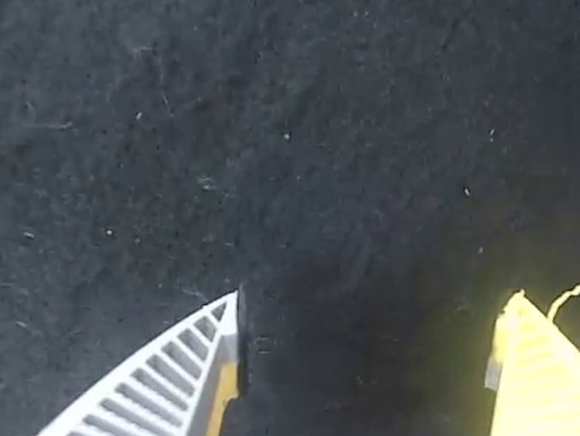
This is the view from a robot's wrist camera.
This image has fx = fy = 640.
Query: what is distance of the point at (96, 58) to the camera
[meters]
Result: 0.138 m.
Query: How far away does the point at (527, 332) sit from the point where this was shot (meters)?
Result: 0.106 m.
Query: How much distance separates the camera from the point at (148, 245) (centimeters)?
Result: 13.9 cm.
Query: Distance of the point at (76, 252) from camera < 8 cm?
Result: No.
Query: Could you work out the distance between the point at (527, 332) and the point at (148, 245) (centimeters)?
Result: 7.9 cm.
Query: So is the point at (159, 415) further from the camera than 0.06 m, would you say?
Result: Yes.
